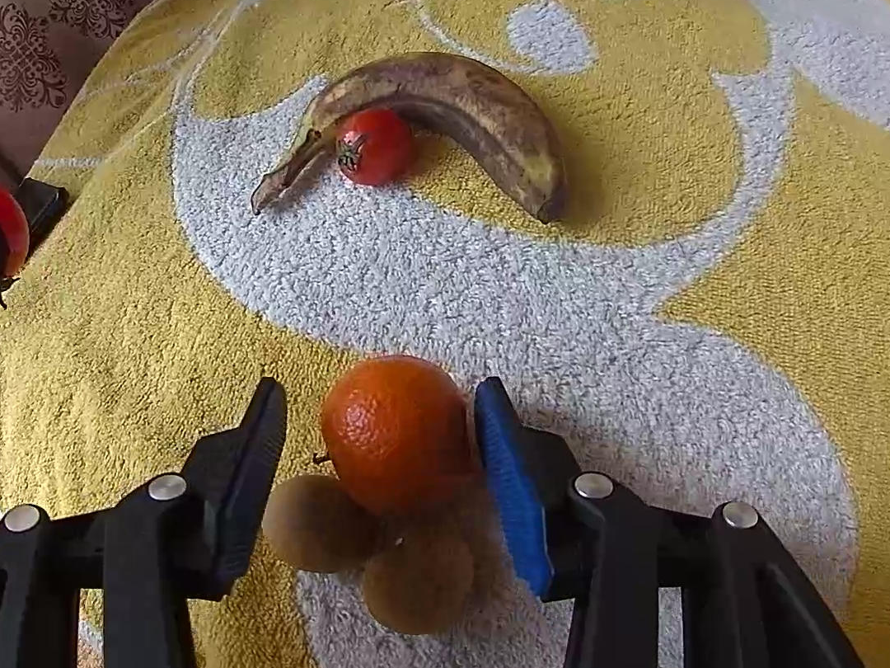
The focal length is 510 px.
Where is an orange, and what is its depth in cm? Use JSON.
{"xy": [395, 432], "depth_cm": 10.6}
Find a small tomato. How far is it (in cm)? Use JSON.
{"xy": [374, 147], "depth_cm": 17.8}
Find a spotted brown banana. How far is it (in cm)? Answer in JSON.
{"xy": [448, 110], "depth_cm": 17.4}
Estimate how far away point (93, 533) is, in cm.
6.9
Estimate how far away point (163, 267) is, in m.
0.21
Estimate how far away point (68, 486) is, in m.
0.15
